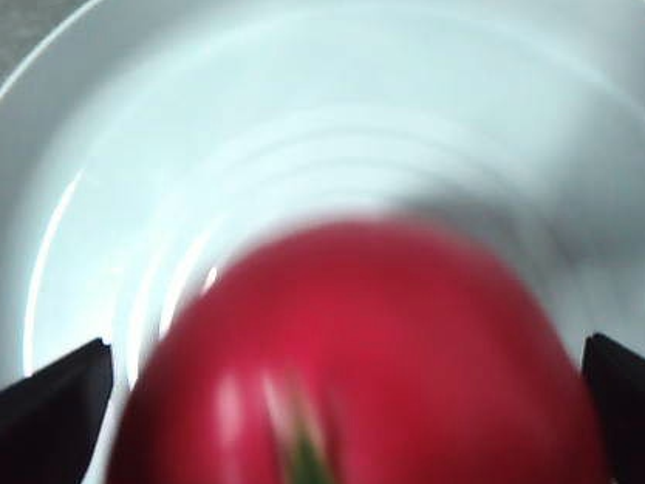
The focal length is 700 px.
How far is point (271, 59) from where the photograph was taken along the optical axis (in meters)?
0.153

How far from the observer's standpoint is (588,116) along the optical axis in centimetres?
14.0

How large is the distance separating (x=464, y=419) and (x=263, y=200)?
0.081 m

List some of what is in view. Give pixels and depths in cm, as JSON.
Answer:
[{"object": "tomato", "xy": [365, 395], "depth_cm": 8.6}, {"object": "plate", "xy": [350, 53], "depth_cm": 15.0}]

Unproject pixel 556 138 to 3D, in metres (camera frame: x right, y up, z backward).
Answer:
(0.049, 0.022, -0.142)

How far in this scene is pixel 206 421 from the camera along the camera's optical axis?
0.088 m

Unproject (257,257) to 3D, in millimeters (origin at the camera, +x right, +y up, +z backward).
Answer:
(-9, -2, -102)

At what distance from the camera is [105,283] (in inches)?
6.35

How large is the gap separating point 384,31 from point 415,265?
0.071 meters

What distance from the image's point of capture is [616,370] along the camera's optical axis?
108 mm

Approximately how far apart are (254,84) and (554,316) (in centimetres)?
8.1

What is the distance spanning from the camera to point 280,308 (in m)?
0.092

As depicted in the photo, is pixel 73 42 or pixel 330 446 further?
pixel 73 42

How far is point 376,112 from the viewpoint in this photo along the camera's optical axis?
0.491 feet

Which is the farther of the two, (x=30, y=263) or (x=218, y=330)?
(x=30, y=263)

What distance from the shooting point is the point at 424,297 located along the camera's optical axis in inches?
3.62

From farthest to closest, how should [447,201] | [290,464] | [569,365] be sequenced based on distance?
[447,201]
[569,365]
[290,464]

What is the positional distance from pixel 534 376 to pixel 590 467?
0.56 inches
